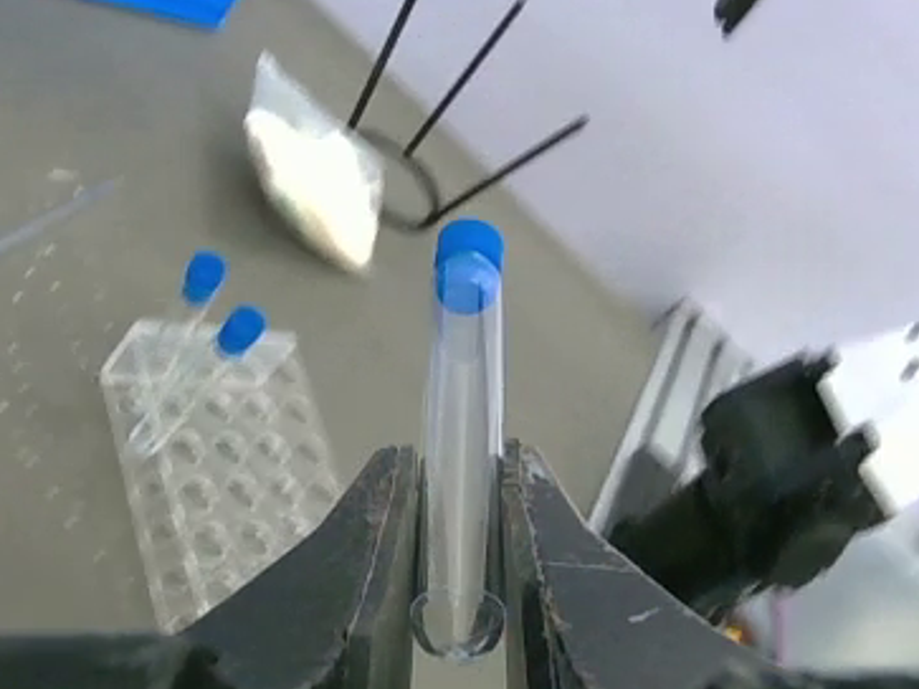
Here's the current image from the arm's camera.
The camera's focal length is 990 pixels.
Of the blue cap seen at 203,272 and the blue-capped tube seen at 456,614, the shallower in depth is the blue-capped tube.
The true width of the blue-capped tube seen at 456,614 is 1.2 cm.
